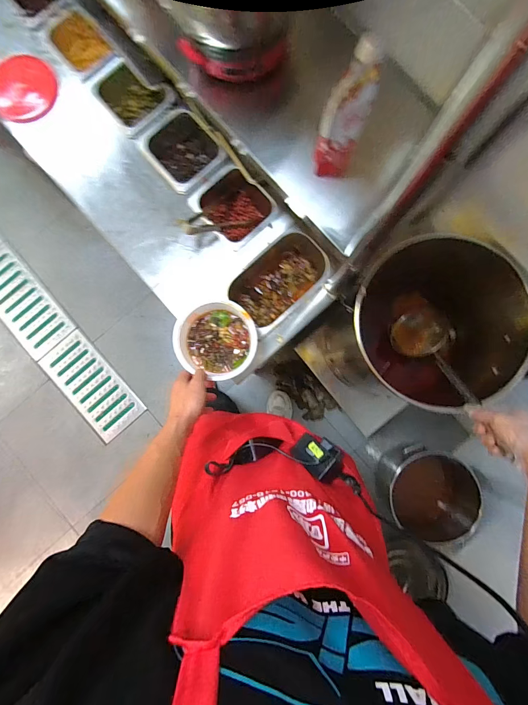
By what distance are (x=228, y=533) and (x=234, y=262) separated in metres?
0.567

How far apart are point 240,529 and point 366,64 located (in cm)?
57.0

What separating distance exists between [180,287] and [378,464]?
1.150 meters

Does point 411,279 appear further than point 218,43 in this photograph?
Yes

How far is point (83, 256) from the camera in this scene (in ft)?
4.851

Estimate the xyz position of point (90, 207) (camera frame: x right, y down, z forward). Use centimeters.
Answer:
(-40.3, -33.8, 74.8)

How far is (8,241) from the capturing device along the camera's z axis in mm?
1535

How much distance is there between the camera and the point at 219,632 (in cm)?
20.9

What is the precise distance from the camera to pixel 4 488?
146.4 centimetres

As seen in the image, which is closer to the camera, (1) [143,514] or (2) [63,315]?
(1) [143,514]

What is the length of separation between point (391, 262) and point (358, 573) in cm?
81.3

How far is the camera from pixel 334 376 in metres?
1.090

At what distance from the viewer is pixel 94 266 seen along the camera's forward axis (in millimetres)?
1481

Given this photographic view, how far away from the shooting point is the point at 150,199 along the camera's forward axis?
2.461ft

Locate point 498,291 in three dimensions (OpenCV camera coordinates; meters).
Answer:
(0.518, -0.134, 0.711)

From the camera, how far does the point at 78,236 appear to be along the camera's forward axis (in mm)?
1459

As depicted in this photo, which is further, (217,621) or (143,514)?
(143,514)

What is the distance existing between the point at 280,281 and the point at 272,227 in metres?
0.130

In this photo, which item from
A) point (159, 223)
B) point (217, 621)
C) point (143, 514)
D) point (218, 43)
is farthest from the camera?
point (159, 223)

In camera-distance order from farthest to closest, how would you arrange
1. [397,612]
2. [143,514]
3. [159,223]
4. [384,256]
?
[159,223] > [384,256] > [143,514] > [397,612]

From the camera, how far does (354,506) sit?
48.2 centimetres

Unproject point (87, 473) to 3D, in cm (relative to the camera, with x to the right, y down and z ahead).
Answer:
(-78.7, 54.1, 143.7)

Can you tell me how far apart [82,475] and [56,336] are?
0.648 meters
